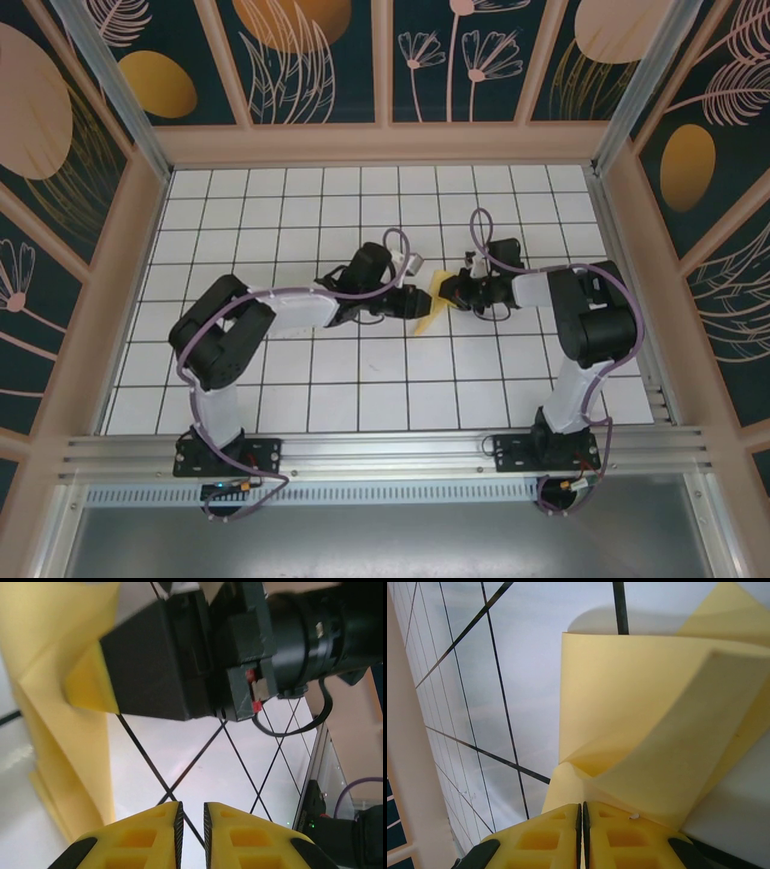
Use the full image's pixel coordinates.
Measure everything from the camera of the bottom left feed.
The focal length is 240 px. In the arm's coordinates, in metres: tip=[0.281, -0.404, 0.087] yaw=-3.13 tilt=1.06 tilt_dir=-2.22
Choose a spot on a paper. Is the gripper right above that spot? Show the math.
Paper: at (65, 761)
Going straight down, the gripper lands at: (101, 807)
Gap right in the picture ≈ -0.025 m
Gap up in the picture ≈ 0.025 m
Picture right, in the arm's axes = (cos(yaw), sin(yaw)) = (cos(-3.13), sin(-3.13)) = (-1.000, -0.012)
Picture up, in the arm's axes = (-sin(yaw), cos(yaw)) = (0.012, -1.000)
Move = gap right · picture right + gap up · picture up = -0.025 · (-1.000, -0.012) + 0.025 · (0.012, -1.000) = (0.025, -0.025) m
Target = tip + move = (0.281, -0.404) + (0.025, -0.025) = (0.306, -0.429) m
Length of the move = √(0.025² + (-0.025)²) = 0.035 m
Lined up (within 0.02 m)? 0.035 ≥ 0.02, so no
